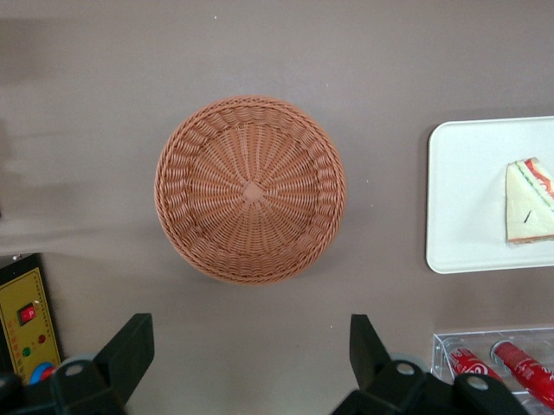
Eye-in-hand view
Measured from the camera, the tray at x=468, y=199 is 23 in away.
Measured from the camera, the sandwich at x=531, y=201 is 22 in away.
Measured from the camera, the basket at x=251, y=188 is 22 in away.
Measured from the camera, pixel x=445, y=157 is 22 in away.
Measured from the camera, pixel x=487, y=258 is 24 in away.
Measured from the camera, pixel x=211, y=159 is 22 in away.
